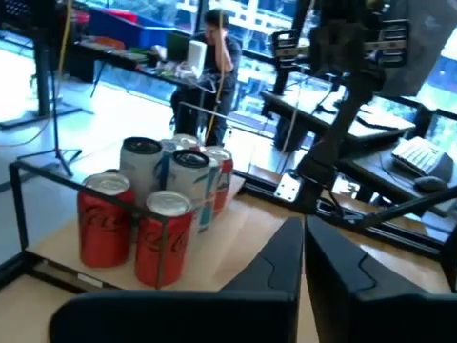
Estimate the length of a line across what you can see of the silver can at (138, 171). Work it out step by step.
True size ≈ 4.5 cm
Opposite edges: (119, 169), (153, 173)
Size in the image = √((153 - 119)² + (173 - 169)²) = 34 px
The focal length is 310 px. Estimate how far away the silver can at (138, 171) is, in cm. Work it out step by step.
Distance from the camera = focal length · true size / size in the image = 310 · 4.5 / 34 = 41.0 cm
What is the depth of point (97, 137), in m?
2.774
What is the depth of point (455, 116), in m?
3.441
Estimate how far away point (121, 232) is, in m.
0.399
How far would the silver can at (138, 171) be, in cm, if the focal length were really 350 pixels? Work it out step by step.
Distance from the camera = focal length · true size / size in the image = 350 · 4.5 / 34 = 46.3 cm
